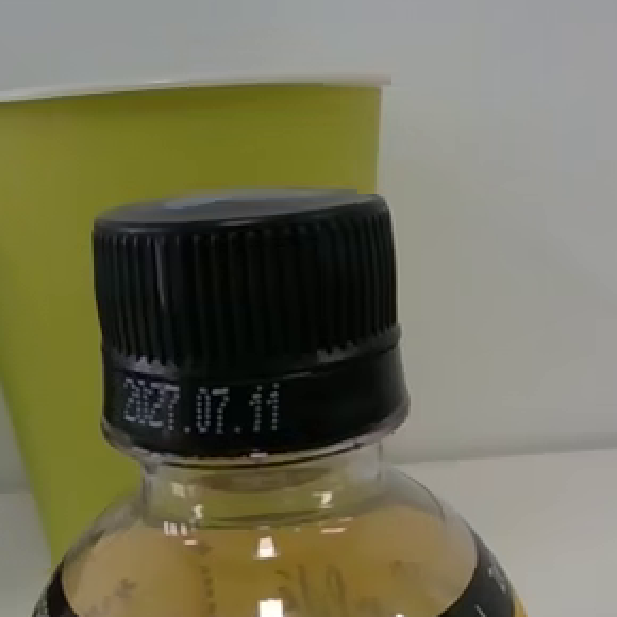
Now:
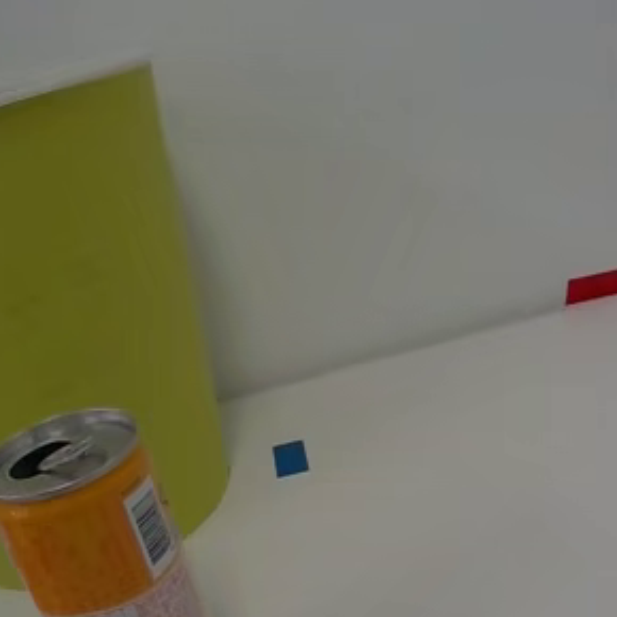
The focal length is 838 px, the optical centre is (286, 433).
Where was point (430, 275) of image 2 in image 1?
[584, 378]
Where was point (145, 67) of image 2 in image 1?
[378, 87]
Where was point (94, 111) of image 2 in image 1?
[338, 117]
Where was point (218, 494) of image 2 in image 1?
hidden
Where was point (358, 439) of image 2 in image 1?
[498, 531]
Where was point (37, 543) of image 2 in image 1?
hidden
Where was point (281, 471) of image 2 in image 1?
hidden
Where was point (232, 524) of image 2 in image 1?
hidden
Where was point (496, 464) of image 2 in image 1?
out of view
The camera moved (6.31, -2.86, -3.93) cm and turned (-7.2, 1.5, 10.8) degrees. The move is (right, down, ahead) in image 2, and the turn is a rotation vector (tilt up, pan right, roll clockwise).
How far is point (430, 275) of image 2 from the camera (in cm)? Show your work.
Same point in image 1: (584, 378)
Lens distortion: small
With the camera's turn undone = (584, 378) rotated by (7.2, -1.5, -10.8) degrees = (540, 218)
Disparity in x = 540 - 430 = 110 px
Pixels from centre = 540 - 286 = 254 px
Depth = (focal length · move right - pixels from centre · move ahead) / disparity = (838 · 6.31 - 254 · (-3.93)) / 110 = (5287.78 - (-998.22)) / 110 = 6286 / 110 = 57.1 cm
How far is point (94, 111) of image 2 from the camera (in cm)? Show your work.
Same point in image 1: (338, 117)
Lens distortion: small
With the camera's turn undone = (338, 117) rotated by (7.2, -1.5, -10.8) degrees = (245, -12)
Disparity in x = 245 - 94 = 151 px
Pixels from centre = 245 - 286 = -41 px
Depth = (focal length · move right - pixels from centre · move ahead) / disparity = (838 · 6.31 - (-41) · (-3.93)) / 151 = (5287.78 - 161.13) / 151 = 5126.65 / 151 = 34.0 cm
